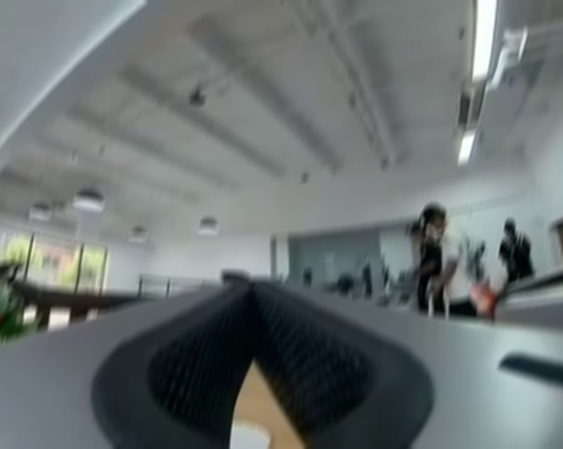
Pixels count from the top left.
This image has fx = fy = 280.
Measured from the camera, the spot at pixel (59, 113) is 1.53 metres away.
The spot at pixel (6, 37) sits 1.92 metres from the camera.
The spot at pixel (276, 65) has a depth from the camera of 3.11 metres.
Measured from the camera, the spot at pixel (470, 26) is 2.28 metres away.
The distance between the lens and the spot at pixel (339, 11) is 2.13 metres.
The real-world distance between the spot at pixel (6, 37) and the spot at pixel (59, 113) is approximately 2.28 metres.
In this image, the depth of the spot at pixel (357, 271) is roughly 6.15 metres.
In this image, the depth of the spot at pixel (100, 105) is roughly 3.67 metres.
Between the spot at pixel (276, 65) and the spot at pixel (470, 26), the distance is 2.37 metres.
